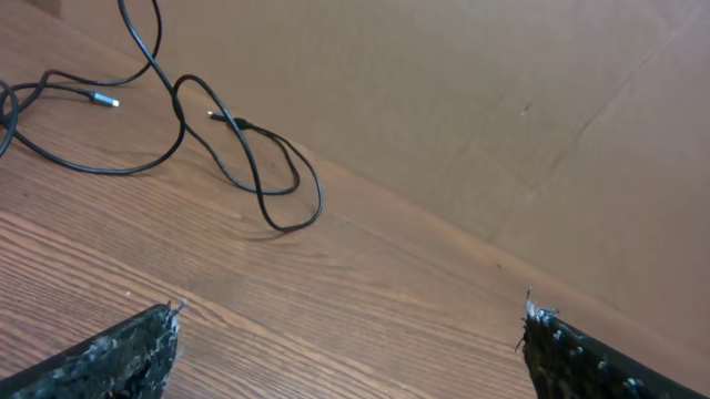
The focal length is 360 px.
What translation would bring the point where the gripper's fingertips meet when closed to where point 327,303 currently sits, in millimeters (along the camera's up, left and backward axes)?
(-65, 26, -252)

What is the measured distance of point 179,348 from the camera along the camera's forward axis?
245 mm

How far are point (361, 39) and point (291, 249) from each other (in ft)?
1.125

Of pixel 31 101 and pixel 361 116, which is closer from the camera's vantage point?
pixel 31 101

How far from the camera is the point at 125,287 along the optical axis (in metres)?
0.262

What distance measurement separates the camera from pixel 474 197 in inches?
25.08

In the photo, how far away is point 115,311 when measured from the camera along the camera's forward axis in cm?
24.5

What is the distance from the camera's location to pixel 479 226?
26.01 inches

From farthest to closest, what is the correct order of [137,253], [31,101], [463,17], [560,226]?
[560,226], [463,17], [31,101], [137,253]

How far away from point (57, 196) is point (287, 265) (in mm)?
203

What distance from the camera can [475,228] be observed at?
2.178 ft

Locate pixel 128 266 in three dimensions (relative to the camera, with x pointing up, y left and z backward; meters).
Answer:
(-0.051, 0.177, -0.277)

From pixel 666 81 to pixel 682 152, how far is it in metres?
0.127

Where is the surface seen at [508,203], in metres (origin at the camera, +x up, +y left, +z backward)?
(-0.005, -0.270, -0.638)

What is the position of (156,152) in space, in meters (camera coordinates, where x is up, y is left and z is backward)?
(0.055, 0.227, -0.408)

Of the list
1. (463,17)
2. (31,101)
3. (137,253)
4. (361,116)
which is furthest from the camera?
(361,116)

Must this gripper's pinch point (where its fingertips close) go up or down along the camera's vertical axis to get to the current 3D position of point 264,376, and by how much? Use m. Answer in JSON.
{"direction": "down", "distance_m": 0.093}

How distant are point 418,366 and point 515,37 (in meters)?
0.470

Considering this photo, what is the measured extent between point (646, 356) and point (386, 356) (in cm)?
54.3

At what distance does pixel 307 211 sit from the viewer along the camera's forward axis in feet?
1.511

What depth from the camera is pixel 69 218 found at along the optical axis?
285 mm

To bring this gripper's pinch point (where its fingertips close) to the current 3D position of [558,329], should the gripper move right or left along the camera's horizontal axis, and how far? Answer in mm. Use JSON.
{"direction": "right", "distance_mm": 48}

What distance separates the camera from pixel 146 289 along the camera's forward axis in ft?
0.881

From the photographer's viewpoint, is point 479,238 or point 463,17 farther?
point 479,238

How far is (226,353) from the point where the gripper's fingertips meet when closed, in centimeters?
20.3

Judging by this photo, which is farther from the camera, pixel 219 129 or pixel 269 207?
pixel 219 129

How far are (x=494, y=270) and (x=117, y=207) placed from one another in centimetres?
51.8
